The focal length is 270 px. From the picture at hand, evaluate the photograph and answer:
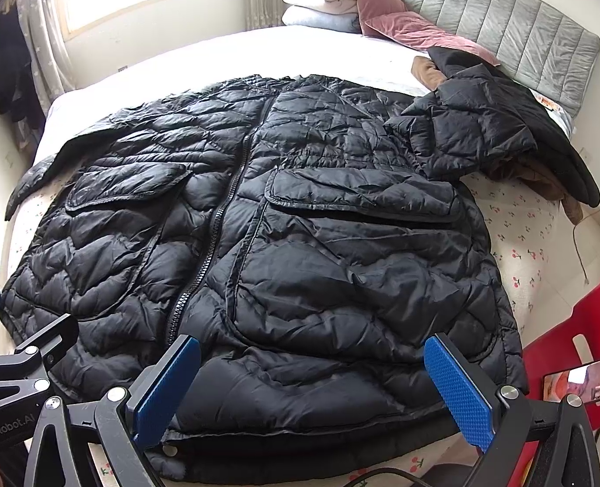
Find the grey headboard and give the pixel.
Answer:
[509, 35]

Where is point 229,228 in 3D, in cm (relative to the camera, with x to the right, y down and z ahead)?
(-6.6, -1.5, 24.7)

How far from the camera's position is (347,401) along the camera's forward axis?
14.4 cm

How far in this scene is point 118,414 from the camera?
0.053 m

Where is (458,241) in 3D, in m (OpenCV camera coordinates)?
(0.143, -0.003, 0.215)

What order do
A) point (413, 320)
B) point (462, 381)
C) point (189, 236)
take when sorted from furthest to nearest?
point (189, 236)
point (413, 320)
point (462, 381)

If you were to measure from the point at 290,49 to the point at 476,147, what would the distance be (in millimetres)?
929

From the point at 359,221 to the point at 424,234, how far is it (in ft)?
0.191

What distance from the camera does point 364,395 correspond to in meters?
0.147

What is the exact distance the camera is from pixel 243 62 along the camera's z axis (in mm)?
765

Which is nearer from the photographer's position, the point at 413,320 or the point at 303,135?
the point at 413,320

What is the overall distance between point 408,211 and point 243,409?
0.200 meters

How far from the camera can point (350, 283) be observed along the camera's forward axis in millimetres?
185

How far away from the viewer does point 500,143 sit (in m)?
0.241

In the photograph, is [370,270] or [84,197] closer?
[370,270]

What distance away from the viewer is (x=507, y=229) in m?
0.273

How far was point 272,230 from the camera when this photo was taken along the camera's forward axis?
21.8cm

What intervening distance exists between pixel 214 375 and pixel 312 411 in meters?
0.066

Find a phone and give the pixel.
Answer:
(581,381)
